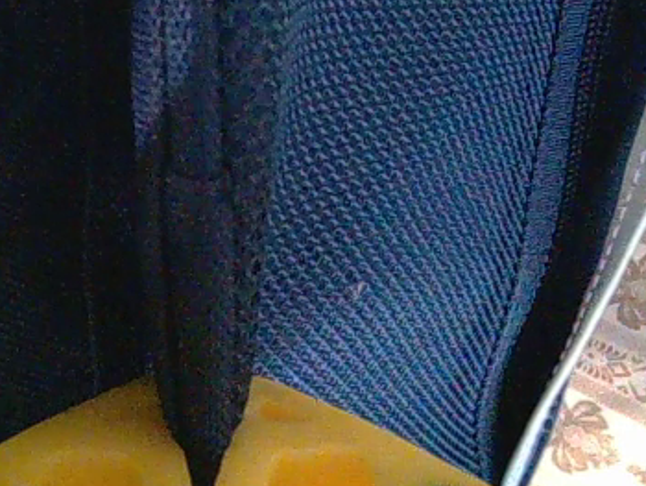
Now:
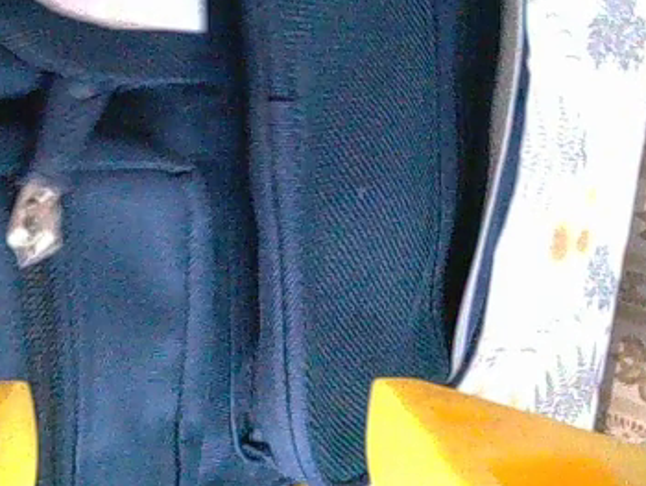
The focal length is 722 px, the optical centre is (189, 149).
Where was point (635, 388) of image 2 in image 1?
hidden
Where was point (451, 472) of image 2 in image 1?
on the gripper
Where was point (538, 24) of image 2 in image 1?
hidden
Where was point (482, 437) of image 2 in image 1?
on the gripper
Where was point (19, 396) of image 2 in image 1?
on the gripper
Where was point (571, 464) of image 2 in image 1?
on the gripper
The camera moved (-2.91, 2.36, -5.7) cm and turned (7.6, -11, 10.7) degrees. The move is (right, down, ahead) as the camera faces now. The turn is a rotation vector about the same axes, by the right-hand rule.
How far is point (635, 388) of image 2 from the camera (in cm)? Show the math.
In image 1: hidden, so can't triangulate
Estimated depth ≈ 68.4 cm
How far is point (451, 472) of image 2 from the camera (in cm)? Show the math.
In image 1: it moves with the camera, so can't triangulate
Estimated depth ≈ 6.7 cm
